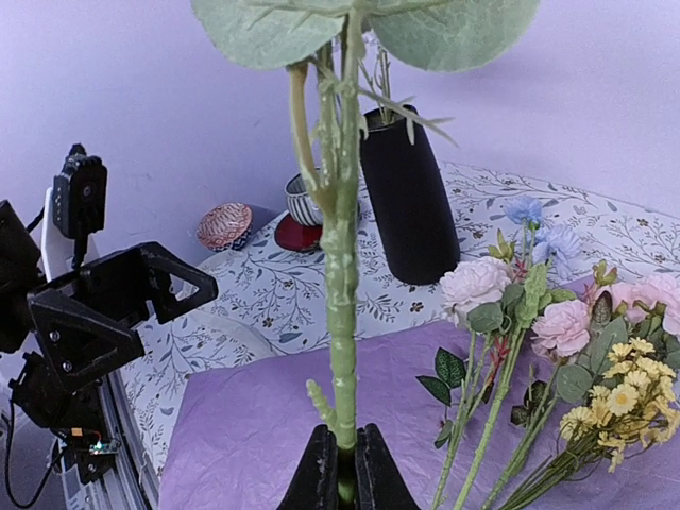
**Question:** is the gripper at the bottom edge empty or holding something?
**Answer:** holding a green stem

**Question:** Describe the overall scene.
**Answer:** A gripper at the bottom of the frame holds a thick green artificial stem with broad leaves in front of a table. The table has a leafy floral-print cover and a purple sheet, with a dark vase, small bowls and a bunch of fake flowers on it. Another black robot gripper is visible on the left.

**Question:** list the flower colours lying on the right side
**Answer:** pink, blue, yellow

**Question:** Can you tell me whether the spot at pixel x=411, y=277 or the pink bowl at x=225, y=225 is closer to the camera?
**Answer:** spot at pixel x=411, y=277

